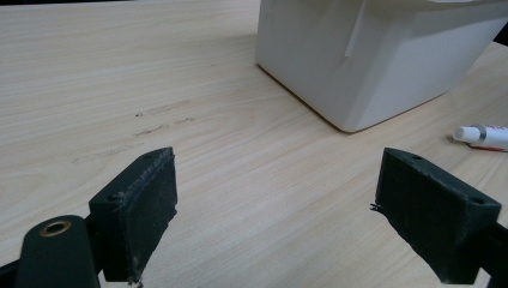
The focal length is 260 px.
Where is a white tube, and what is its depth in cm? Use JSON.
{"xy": [485, 137], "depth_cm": 24.1}
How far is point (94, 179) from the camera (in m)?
0.180
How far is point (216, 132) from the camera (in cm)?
22.9
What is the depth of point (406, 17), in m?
0.181
